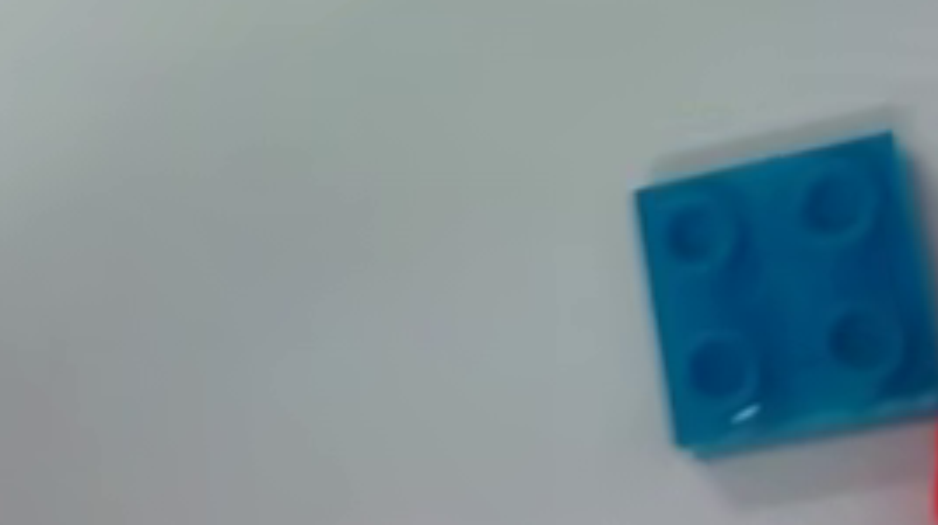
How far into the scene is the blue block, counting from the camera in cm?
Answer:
24.4 centimetres.
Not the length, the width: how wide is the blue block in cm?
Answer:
3.1 centimetres.
